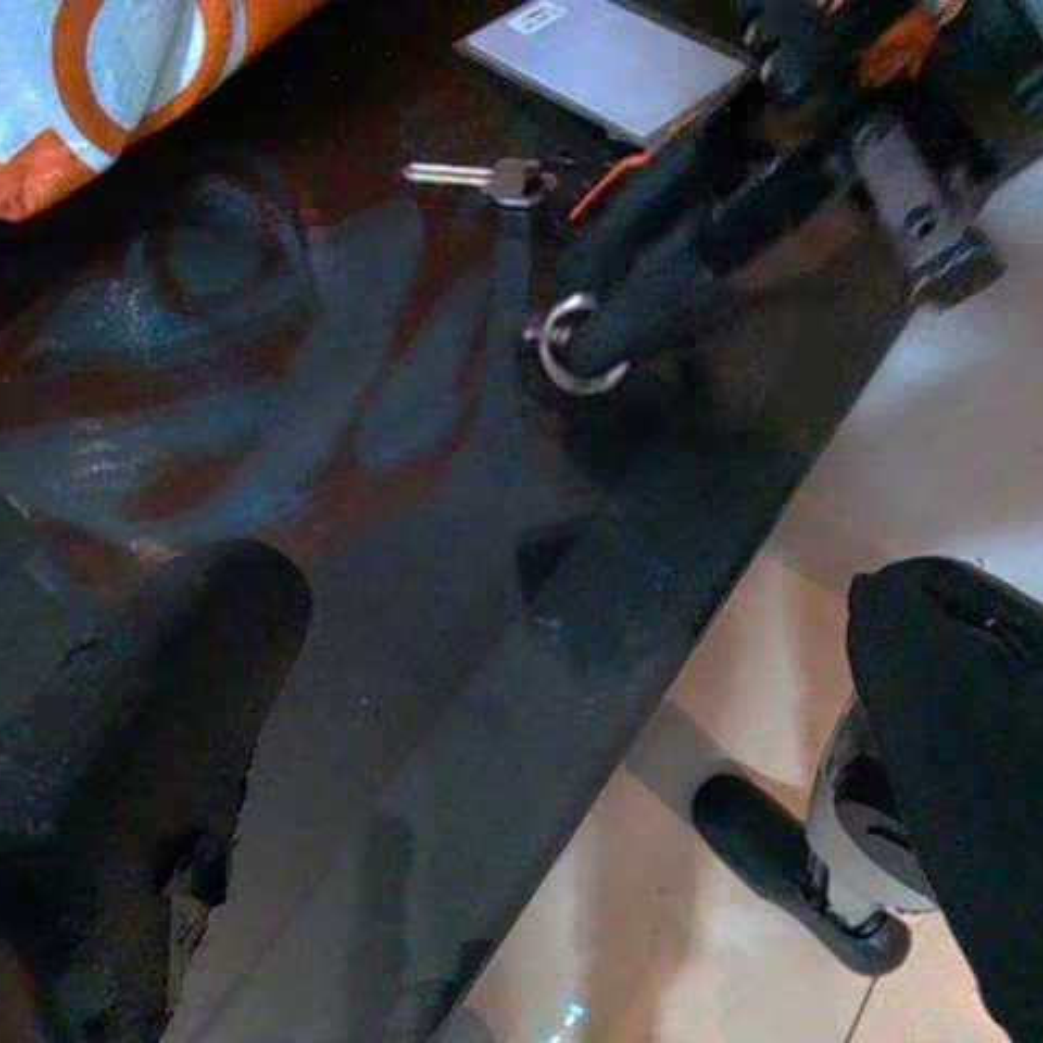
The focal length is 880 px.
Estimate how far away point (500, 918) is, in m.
0.188
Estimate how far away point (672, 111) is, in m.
0.273
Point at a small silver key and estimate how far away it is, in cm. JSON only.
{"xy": [518, 183], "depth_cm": 26.3}
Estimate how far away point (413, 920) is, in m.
0.187
